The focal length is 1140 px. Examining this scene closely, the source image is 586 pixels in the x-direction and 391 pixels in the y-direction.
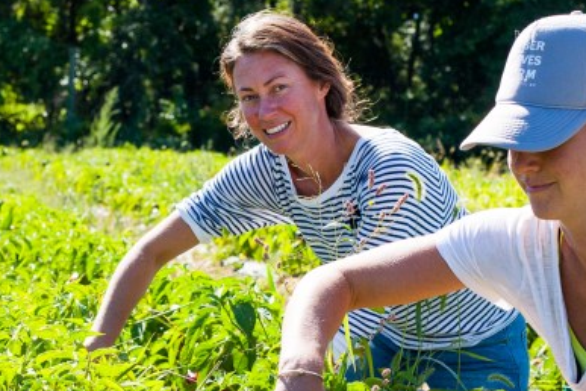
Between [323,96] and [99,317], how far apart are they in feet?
3.31

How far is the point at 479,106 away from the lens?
26056 mm

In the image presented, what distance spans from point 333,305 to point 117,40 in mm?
24264

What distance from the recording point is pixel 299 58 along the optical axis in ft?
11.7

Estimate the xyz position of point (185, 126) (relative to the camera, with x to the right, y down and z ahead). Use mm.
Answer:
(-2413, -1545, 25634)

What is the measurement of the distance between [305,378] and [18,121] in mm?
25446

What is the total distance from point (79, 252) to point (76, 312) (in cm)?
111

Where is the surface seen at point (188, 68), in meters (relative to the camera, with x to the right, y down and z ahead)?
(-2.41, -2.91, 26.34)

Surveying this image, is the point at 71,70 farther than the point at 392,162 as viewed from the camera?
Yes

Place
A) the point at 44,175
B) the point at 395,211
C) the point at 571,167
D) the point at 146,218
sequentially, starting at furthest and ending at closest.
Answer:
the point at 44,175 > the point at 146,218 > the point at 395,211 > the point at 571,167

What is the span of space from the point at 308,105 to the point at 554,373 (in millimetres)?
1354

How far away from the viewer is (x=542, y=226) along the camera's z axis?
2.63m

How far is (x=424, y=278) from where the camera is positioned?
275 centimetres

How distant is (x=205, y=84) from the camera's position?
26.8 meters

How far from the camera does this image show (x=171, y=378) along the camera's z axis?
297 cm

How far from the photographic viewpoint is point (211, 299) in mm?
3254

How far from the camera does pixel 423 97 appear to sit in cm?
2738

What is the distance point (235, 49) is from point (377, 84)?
25.0 m

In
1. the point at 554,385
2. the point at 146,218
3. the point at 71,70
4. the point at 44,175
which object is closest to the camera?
the point at 554,385

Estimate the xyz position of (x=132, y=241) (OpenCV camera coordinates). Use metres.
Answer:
(-0.93, 0.27, 6.64)

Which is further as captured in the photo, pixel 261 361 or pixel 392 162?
pixel 392 162

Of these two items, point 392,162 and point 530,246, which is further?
point 392,162

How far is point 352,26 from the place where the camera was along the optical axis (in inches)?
1097
